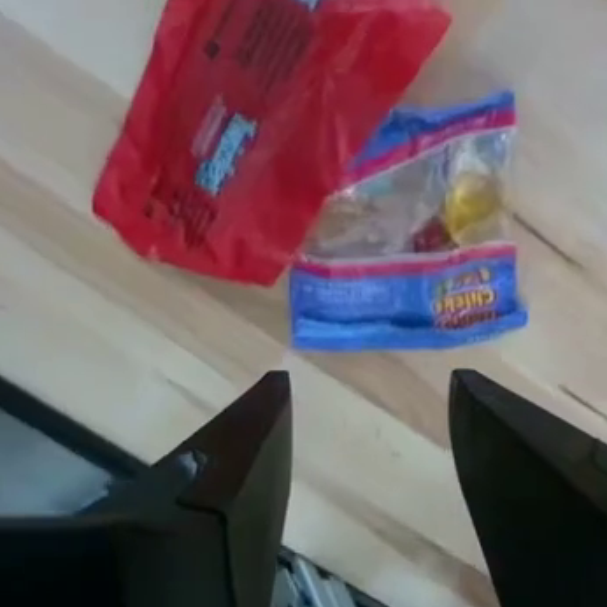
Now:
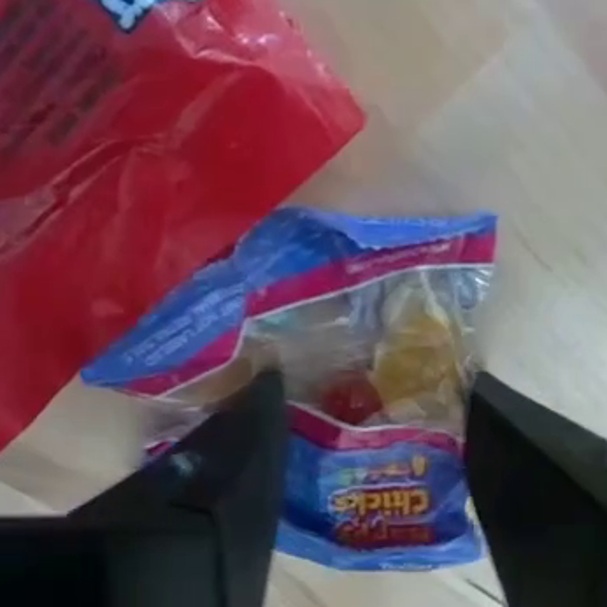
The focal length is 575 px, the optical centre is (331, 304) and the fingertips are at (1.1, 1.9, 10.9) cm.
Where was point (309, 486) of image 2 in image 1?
[416, 301]
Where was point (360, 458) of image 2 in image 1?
[448, 274]
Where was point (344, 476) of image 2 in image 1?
[439, 288]
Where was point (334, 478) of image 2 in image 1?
[432, 290]
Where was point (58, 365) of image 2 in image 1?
[302, 215]
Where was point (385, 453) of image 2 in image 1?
[463, 268]
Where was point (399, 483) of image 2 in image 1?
[473, 287]
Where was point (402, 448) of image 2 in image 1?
[473, 263]
